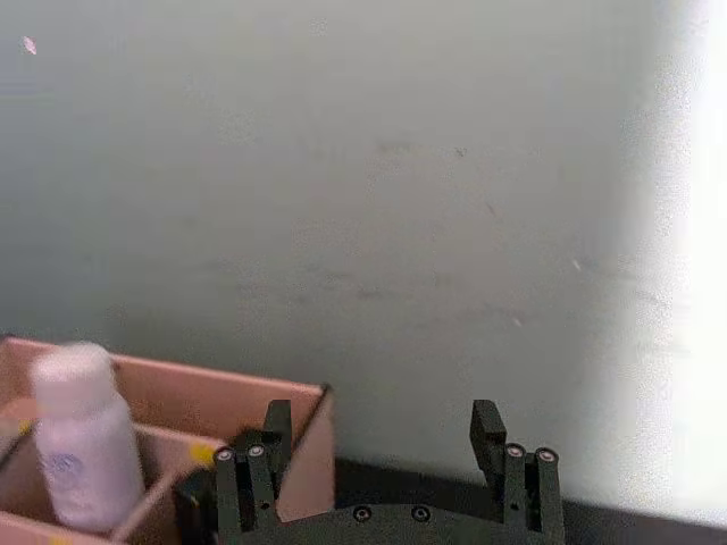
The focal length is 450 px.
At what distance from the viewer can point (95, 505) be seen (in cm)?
23.5

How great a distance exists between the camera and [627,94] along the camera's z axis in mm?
286

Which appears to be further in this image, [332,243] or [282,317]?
[282,317]

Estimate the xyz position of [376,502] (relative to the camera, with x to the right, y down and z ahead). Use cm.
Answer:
(1.4, 19.6, 37.8)

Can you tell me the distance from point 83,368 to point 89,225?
24.6 cm

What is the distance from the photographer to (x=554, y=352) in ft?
1.167

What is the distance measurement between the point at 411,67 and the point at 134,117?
9.05 inches

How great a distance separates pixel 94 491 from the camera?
0.232 meters

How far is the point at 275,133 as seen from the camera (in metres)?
0.345

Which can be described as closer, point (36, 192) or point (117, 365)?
point (117, 365)

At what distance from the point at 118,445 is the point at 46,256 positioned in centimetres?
29.4

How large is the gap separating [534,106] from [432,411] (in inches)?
10.34

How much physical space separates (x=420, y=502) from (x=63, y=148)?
439 mm

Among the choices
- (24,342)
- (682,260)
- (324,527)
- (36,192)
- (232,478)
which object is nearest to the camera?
(324,527)

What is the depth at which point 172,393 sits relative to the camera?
329 millimetres

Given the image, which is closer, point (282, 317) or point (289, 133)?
point (289, 133)

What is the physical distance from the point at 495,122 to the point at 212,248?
0.830 ft

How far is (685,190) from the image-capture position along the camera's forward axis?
297 mm

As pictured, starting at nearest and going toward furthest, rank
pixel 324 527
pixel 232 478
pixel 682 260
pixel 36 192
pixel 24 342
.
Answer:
pixel 324 527 → pixel 232 478 → pixel 682 260 → pixel 24 342 → pixel 36 192

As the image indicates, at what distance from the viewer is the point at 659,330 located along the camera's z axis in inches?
13.08

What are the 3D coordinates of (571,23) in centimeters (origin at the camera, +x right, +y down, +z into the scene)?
(13.3, -15.7, 27.9)

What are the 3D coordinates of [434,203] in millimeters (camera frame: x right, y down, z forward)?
(56, -52, 337)

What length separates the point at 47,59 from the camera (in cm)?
36.6
